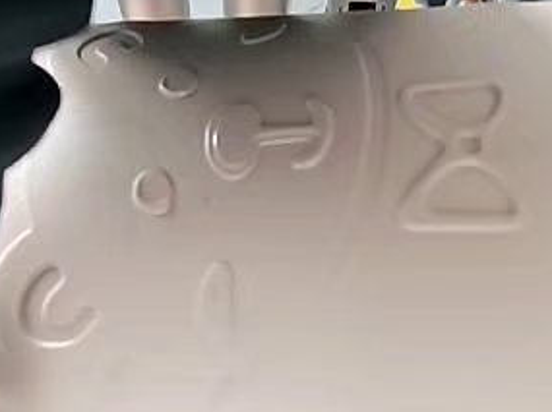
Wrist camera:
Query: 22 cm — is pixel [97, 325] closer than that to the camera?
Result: Yes.
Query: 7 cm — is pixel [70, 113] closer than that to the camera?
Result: No.
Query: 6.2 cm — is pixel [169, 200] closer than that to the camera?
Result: No.
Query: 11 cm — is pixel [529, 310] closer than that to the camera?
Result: Yes.
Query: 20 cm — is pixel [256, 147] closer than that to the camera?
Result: Yes.
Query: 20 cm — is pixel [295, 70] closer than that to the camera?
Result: Yes.
